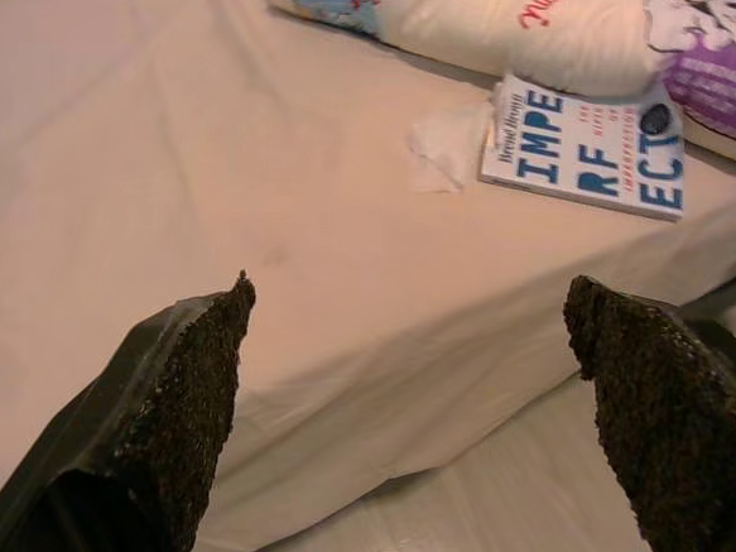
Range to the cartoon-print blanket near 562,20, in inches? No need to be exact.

About 22 inches.

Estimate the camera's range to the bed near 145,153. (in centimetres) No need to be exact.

Roughly 55 centimetres from the viewpoint.

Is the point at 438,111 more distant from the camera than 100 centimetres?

No

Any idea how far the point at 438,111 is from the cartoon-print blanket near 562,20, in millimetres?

Straight line: 163 millimetres.

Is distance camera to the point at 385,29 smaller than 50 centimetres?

No

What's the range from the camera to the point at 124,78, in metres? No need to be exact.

Somewhere near 0.62 metres.

